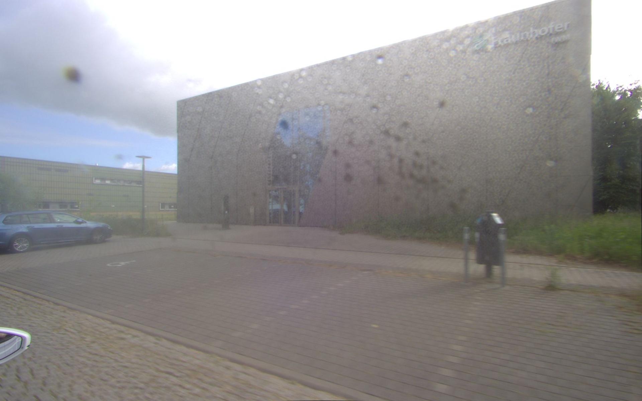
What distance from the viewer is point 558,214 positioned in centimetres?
1288

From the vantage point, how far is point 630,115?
38.6 meters

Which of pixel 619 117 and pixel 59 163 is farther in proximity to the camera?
pixel 59 163

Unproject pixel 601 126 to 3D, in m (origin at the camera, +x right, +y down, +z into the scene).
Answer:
(31.90, -8.79, 37.42)

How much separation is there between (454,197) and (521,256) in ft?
23.1

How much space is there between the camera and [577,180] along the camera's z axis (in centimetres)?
1391

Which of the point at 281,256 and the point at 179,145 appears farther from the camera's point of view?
the point at 179,145

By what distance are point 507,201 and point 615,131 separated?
35.1 meters

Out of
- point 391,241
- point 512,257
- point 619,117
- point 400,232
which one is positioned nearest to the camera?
point 512,257

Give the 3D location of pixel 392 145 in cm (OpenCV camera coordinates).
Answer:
(392, -326, 1813)

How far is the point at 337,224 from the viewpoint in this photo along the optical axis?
60.9ft

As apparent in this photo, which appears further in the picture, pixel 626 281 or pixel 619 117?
pixel 619 117

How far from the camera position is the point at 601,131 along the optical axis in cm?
3769

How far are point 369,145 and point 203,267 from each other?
12752 millimetres

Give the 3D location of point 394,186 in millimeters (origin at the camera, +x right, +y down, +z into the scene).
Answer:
(4017, -1044, 18050)

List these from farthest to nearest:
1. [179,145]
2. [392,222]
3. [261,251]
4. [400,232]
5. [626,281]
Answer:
[179,145], [392,222], [400,232], [261,251], [626,281]

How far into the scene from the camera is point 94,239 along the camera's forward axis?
1422cm

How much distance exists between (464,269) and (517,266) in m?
1.47

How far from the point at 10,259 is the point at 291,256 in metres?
8.75

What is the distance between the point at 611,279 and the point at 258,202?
19468 mm

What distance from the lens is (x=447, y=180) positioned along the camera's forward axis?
1661 cm

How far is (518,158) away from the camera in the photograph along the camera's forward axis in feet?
49.4

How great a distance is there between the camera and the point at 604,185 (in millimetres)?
37261
